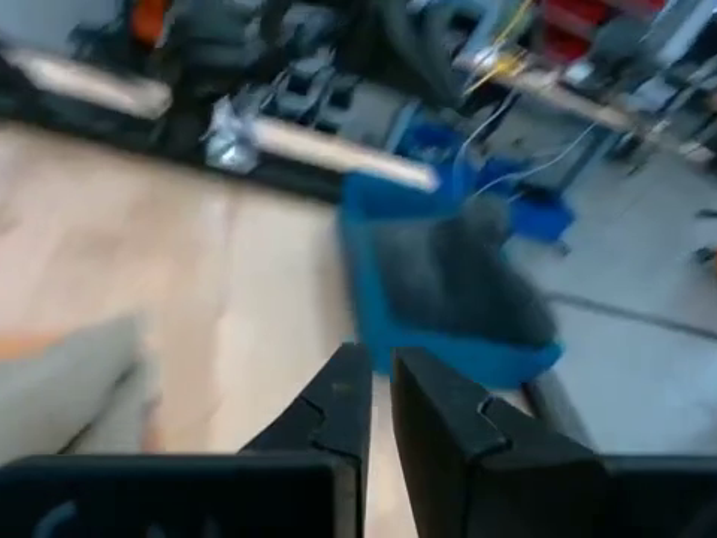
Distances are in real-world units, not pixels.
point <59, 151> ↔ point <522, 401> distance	53 cm.
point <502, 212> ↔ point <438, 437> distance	48 cm.
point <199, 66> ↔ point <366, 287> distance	27 cm.
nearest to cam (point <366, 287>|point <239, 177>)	Point <366, 287>.
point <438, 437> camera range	7 cm.
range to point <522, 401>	48 cm.
